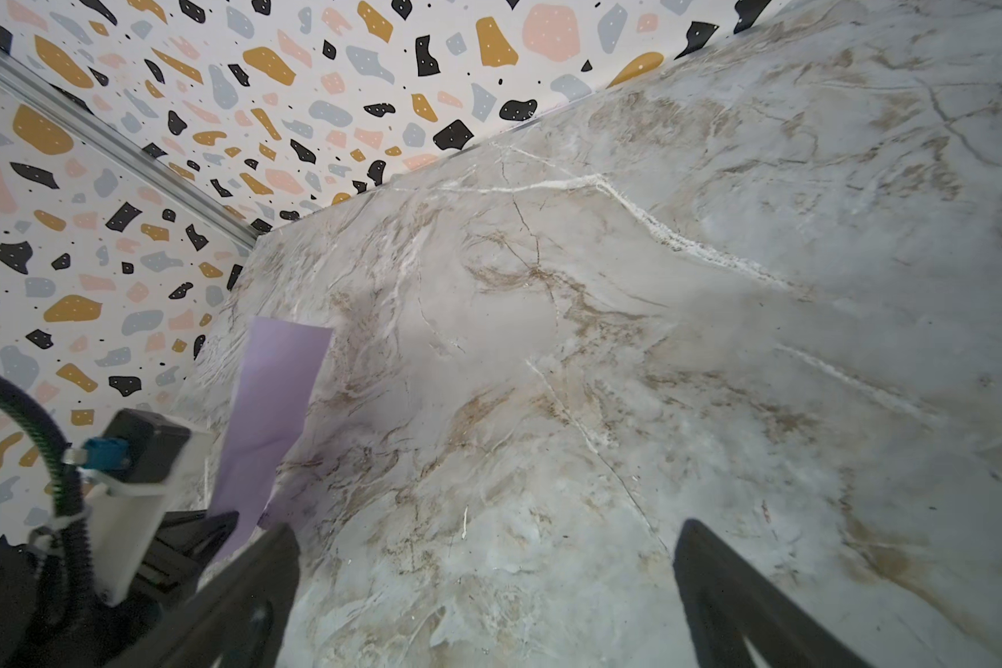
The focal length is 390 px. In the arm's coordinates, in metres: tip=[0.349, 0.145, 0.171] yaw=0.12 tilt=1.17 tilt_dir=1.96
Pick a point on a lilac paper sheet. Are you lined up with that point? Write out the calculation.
Lilac paper sheet: at (268, 426)
Where the gripper would land, going straight down: (637, 582)
Error right in the picture ≈ -0.259 m
Error up in the picture ≈ 0.109 m
Picture right, in the arm's axes = (cos(yaw), sin(yaw)) = (cos(0.12), sin(0.12)) = (0.993, 0.120)
Picture up, in the arm's axes = (-sin(yaw), cos(yaw)) = (-0.120, 0.993)
Move = error right × picture right + error up × picture up = -0.259 × (0.993, 0.120) + 0.109 × (-0.120, 0.993) = (-0.270, 0.077) m
New position = tip + move = (0.349, 0.145) + (-0.270, 0.077) = (0.079, 0.222) m
Length of the move = √((-0.270)² + 0.077²) = 0.281 m
Lined up (within 0.02 m)? 0.281 ≥ 0.02, so no
